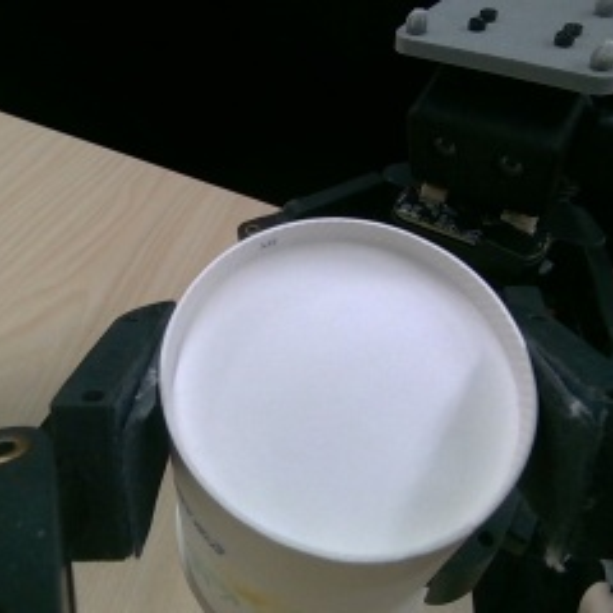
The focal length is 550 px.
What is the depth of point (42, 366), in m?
0.283
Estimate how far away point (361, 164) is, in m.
0.720
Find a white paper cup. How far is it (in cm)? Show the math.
Location: (348, 381)
Edge pixels: (167, 416), (535, 416)
Size in pixels = 535 - 167 = 368 px
Actual size ≈ 5.1 cm
Depth = focal length · actual size / size in pixels = 550 · 5.1 / 368 = 7.6 cm
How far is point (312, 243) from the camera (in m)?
0.089
